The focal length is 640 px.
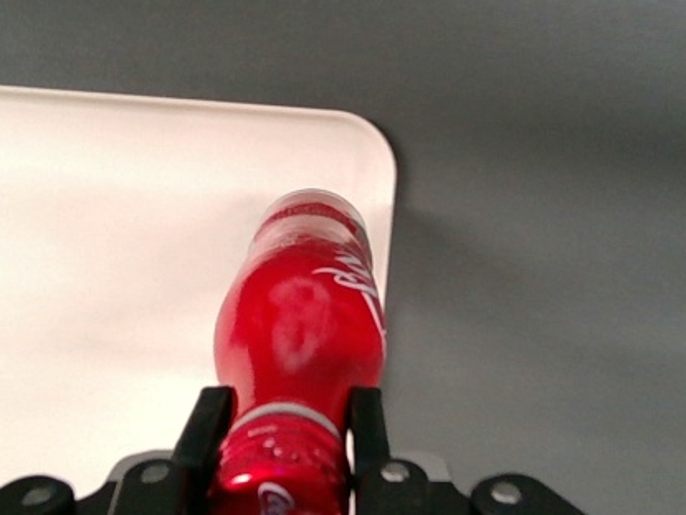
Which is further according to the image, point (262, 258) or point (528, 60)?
point (528, 60)

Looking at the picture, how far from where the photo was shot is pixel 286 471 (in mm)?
118

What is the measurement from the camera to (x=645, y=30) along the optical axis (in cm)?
33.5

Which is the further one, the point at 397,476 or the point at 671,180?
the point at 671,180

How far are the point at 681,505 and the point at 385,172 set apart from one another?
256 mm

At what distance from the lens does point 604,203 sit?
0.353m

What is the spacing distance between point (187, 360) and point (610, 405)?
245 mm

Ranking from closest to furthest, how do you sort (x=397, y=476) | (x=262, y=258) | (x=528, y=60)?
(x=397, y=476)
(x=262, y=258)
(x=528, y=60)

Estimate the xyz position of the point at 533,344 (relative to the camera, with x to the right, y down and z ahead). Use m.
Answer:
(0.107, 0.049, 0.369)

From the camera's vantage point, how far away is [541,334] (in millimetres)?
368

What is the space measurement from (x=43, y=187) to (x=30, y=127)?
0.036m

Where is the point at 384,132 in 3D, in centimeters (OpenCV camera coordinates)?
(2.3, -7.0, 35.2)

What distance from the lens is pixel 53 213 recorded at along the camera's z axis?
0.369 metres

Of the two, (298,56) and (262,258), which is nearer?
(262,258)

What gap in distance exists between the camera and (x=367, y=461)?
11.9 cm

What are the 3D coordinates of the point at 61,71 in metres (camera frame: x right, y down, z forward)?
(-0.162, -0.107, 0.354)

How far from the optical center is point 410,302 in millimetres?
368

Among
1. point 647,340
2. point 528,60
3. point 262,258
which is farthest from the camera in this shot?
point 647,340

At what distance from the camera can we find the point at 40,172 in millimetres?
365

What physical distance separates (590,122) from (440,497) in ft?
0.936

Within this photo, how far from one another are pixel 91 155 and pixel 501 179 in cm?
23.5

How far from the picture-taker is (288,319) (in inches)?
6.62

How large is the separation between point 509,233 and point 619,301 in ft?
0.235
